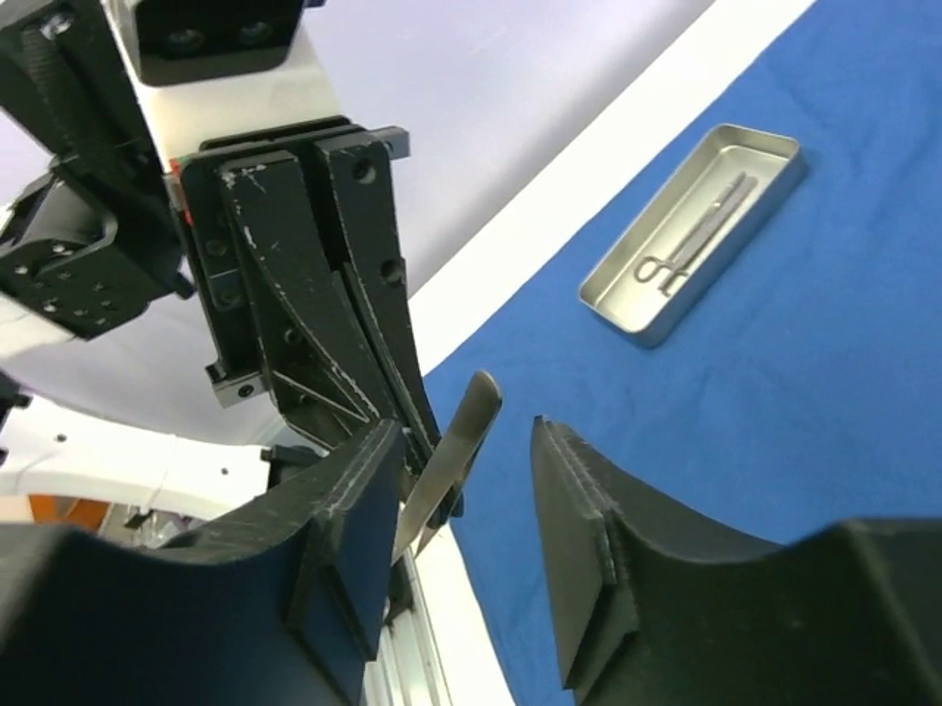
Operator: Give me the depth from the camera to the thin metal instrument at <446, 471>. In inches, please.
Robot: 5.9in
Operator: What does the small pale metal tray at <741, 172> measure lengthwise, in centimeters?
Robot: 20.3cm
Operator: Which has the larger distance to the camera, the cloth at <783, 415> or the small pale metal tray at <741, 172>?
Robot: the small pale metal tray
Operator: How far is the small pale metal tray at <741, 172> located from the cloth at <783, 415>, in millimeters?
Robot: 230mm
